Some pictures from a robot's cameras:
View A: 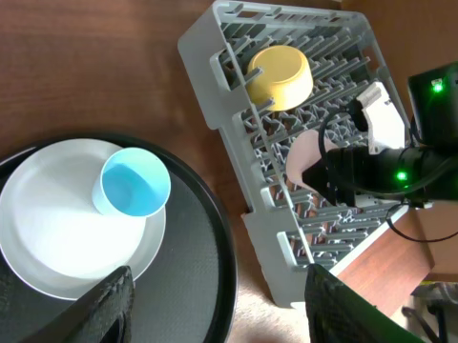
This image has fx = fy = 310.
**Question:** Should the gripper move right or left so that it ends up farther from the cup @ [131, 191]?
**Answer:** Right.

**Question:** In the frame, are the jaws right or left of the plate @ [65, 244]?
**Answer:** Right.

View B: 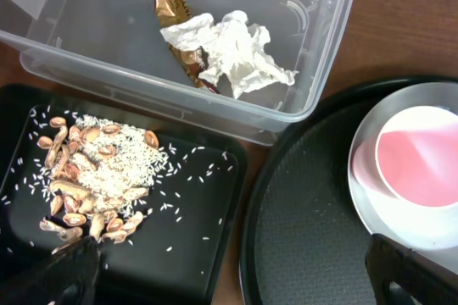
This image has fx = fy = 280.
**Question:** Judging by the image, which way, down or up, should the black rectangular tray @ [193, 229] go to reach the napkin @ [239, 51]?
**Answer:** Up.

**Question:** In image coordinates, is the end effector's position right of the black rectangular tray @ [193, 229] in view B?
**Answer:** Yes.

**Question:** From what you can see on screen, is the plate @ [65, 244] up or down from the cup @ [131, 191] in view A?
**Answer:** Down.

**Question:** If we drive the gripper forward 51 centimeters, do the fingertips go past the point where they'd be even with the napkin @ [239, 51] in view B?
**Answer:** Yes.

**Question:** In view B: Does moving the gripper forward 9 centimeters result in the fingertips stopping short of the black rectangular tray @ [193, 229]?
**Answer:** Yes.

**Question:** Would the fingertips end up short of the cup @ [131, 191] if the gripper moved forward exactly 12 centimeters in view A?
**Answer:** Yes.

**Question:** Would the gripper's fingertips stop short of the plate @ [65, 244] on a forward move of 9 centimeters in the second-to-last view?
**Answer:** Yes.

